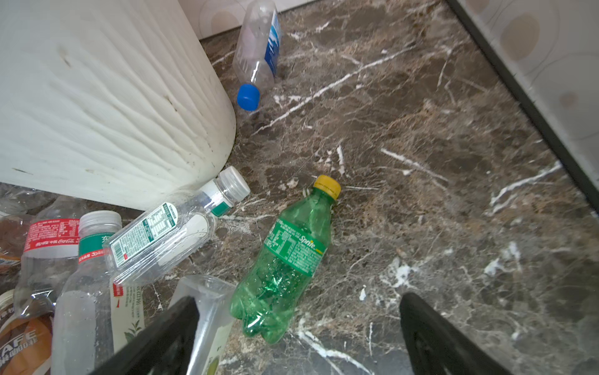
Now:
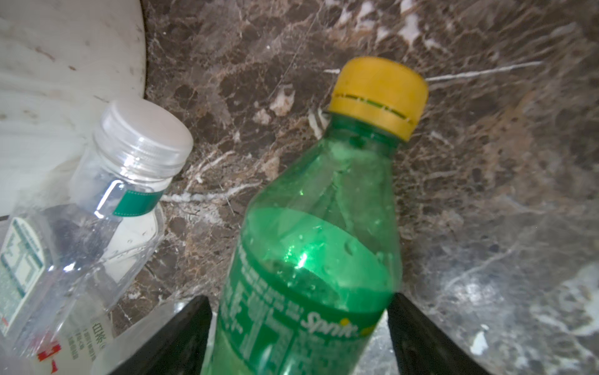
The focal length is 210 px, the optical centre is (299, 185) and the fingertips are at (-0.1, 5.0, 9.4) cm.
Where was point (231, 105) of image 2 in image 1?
[269, 179]
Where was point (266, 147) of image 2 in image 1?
[281, 199]
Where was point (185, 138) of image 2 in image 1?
[249, 187]
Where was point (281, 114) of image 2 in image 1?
[291, 187]
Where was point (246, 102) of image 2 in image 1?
[276, 179]
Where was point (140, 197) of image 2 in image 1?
[225, 206]
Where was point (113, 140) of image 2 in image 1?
[227, 180]
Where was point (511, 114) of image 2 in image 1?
[371, 203]
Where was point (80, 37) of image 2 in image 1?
[218, 141]
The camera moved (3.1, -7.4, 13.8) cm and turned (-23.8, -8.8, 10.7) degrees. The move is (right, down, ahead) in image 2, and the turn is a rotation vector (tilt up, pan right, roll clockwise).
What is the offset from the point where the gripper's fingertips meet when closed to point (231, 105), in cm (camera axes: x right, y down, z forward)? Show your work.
Same point in image 1: (269, 179)
Lens distortion: small
Corrected for the turn = (269, 179) rotated by (23.8, 8.8, -10.7) degrees = (291, 89)
Parallax in x = 291 - 231 = 60 px
Pixels from centre = 291 - 299 = -8 px
Depth = (focal length * move right - pixels from centre * move ahead) / parallax = (210 * 3.1 - (-8) * 13.8) / 60 = (651 - (-110.4)) / 60 = 761.4 / 60 = 12.7 cm
Right of the camera: about -4.1 cm
Down from the camera: about -4.6 cm
Offset = (right, down, depth) - fingertips = (-4.1, -4.6, 12.7) - (-0.1, 5.0, 9.4) = (-4.0, -9.6, 3.3) cm
If I closed now, would that point be between the fingertips? no
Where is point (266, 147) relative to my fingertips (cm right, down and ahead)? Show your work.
Same point in image 1: (281, 199)
Lens distortion: small
Corrected for the turn = (281, 199) rotated by (23.8, 8.8, -10.7) degrees = (308, 109)
Parallax in x = 308 - 266 = 42 px
Pixels from centre = 308 - 299 = 9 px
Depth = (focal length * move right - pixels from centre * move ahead) / parallax = (210 * 3.1 - 9 * 13.8) / 42 = (651 - 124.2) / 42 = 526.8 / 42 = 12.5 cm
Right of the camera: about -2.0 cm
Down from the camera: about -2.1 cm
Offset = (right, down, depth) - fingertips = (-2.0, -2.1, 12.5) - (-0.1, 5.0, 9.4) = (-1.9, -7.1, 3.1) cm
If I closed now, would that point be between the fingertips? no
